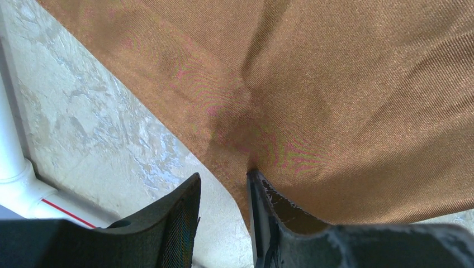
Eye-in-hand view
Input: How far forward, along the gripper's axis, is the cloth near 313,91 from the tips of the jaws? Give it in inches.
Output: 0.3 inches.
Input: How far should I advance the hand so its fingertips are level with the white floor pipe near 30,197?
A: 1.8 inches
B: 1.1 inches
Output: B
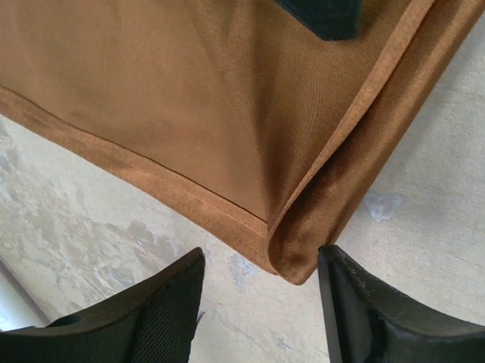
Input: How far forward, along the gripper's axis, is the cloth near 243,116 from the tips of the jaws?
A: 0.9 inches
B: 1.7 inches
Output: B
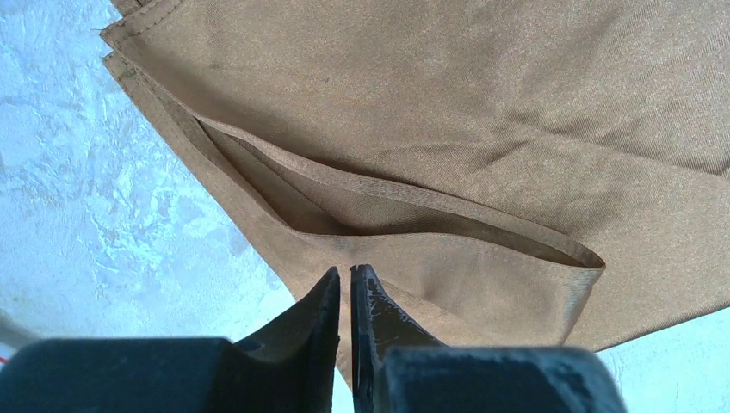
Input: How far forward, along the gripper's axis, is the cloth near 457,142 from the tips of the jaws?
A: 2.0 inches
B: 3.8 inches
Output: A
